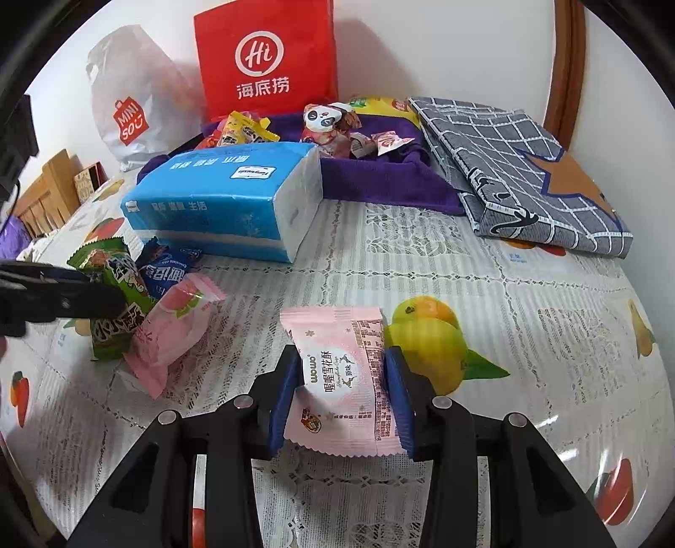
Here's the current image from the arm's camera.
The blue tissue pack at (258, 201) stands 6.2 centimeters high.
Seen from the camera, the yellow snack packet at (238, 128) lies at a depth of 22.9 centimeters.
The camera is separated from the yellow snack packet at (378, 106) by 34.9 centimeters.
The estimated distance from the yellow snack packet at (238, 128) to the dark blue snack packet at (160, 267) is 17.8 centimeters.
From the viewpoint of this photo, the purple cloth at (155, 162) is 25.3 centimeters away.
